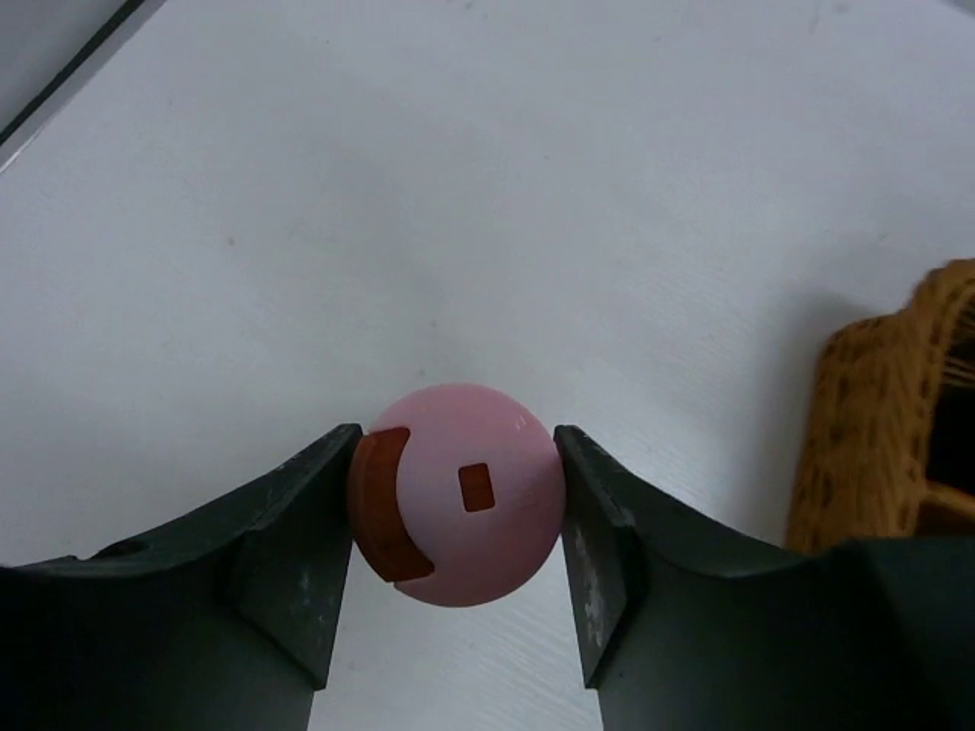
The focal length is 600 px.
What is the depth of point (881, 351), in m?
0.243
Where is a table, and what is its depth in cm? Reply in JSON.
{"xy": [503, 183], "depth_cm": 28.9}
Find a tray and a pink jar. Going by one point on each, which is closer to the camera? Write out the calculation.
Tray: pixel (884, 411), depth ≈ 22.3 cm
Pink jar: pixel (457, 518), depth ≈ 12.3 cm
Compare the depths: 12.3 < 22.3
Closer to the camera: pink jar
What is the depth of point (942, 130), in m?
0.331
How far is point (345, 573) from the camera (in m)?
0.134
